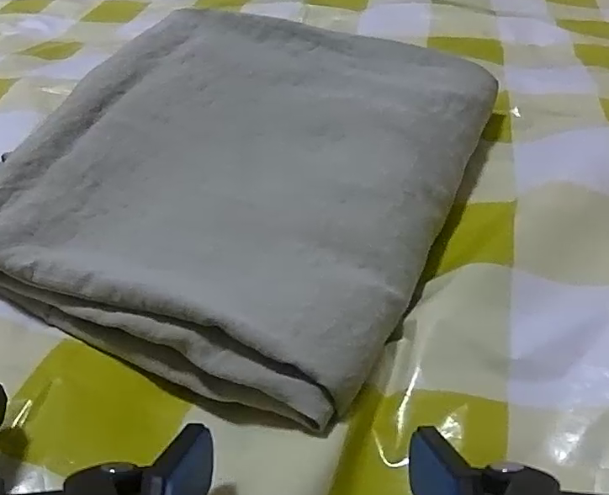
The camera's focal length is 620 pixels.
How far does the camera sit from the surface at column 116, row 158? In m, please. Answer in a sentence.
The surface at column 116, row 158 is at a depth of 0.26 m.
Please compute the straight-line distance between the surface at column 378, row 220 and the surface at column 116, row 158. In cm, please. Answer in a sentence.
The real-world distance between the surface at column 378, row 220 and the surface at column 116, row 158 is approximately 12 cm.
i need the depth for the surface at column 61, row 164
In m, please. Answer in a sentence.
The range from the camera to the surface at column 61, row 164 is 0.26 m.
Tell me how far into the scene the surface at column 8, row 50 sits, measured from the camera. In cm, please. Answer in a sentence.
The distance between the lens and the surface at column 8, row 50 is 48 cm.
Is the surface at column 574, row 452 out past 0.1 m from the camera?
yep
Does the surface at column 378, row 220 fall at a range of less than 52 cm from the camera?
yep
